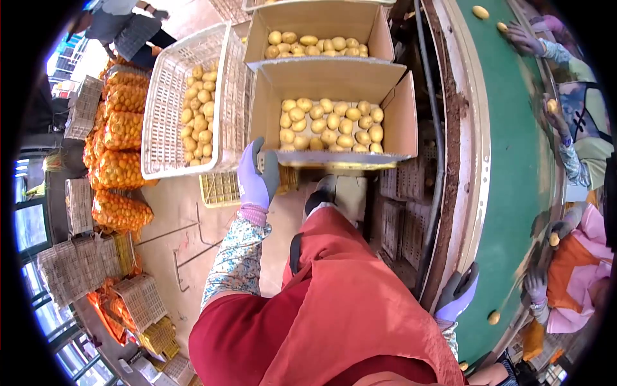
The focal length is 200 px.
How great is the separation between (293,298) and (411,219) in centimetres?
90.5

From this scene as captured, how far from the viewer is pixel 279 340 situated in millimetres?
157

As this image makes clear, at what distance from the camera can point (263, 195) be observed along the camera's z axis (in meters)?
0.336

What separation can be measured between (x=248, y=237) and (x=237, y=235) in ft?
0.070

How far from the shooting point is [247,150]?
34.4 centimetres

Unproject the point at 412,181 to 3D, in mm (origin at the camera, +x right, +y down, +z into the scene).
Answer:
(440, -95, 841)

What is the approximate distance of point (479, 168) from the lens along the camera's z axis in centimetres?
28.6

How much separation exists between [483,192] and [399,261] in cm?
85.4

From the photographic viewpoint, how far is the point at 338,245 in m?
0.440

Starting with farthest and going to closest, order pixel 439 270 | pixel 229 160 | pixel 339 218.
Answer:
pixel 339 218 > pixel 229 160 > pixel 439 270

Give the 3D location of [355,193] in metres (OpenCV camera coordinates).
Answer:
(0.233, -0.054, 1.230)

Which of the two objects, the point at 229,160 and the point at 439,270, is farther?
the point at 229,160

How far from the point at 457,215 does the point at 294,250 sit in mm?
434

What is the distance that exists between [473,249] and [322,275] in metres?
0.327

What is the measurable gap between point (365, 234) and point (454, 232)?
95.0 centimetres

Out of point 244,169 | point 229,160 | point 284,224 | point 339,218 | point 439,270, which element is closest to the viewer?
point 244,169

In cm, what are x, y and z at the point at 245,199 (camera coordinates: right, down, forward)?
(-13.2, -0.4, 34.2)

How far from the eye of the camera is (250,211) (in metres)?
0.333

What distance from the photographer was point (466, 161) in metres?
0.363

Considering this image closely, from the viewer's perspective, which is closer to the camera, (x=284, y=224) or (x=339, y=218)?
(x=339, y=218)

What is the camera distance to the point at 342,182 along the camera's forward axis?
1.274 meters

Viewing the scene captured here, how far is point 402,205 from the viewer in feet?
3.520
